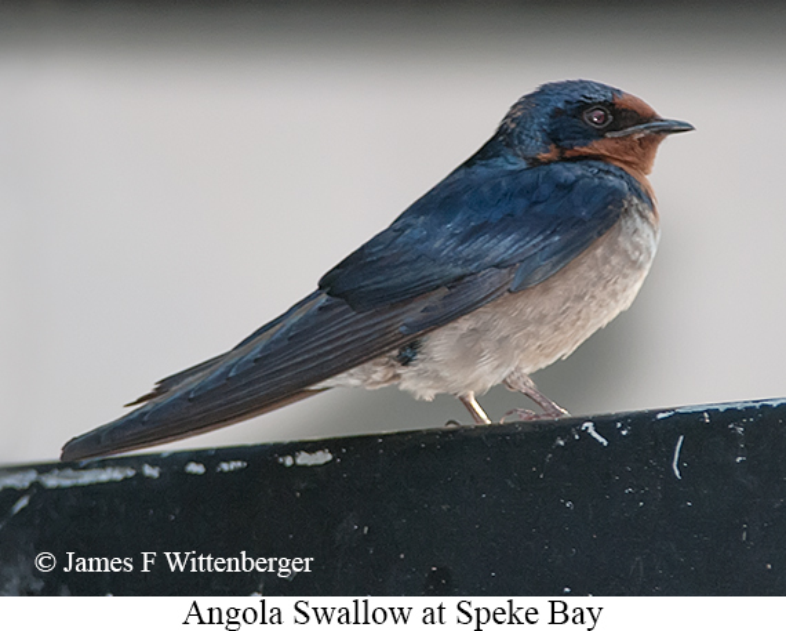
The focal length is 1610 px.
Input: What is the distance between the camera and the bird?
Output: 31.1 centimetres
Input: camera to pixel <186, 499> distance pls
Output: 28.6 centimetres
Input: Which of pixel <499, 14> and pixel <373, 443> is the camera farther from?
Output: pixel <499, 14>
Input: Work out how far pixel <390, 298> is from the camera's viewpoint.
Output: 30.8 centimetres
